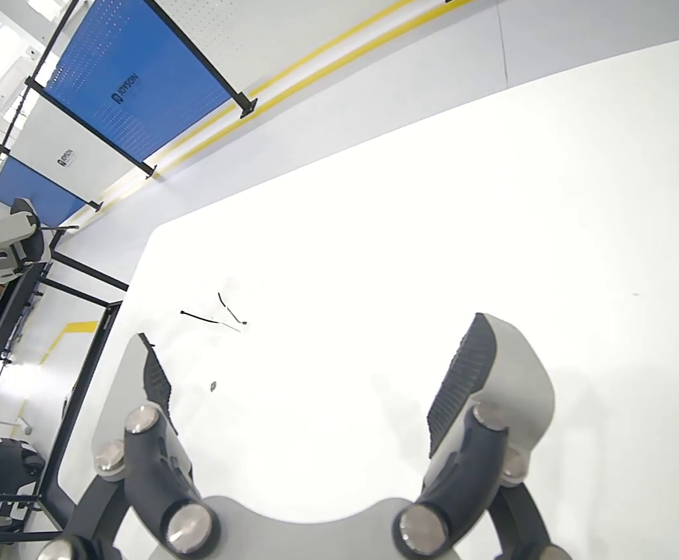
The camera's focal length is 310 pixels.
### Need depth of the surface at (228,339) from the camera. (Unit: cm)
42.4 cm or so.

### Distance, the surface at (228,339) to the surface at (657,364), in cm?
Around 42.2 cm, point to point.

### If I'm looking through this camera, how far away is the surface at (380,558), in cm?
It's 5.3 cm away.

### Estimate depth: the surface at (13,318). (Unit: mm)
Roughly 708 mm from the viewpoint.

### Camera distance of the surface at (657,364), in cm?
Its depth is about 19.2 cm.

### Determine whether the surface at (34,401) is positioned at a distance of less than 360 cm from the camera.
Yes.

